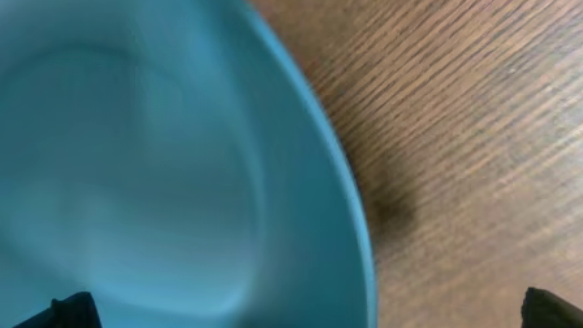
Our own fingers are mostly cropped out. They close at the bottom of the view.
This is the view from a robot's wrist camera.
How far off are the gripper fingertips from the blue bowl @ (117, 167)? roughly 9.3 cm
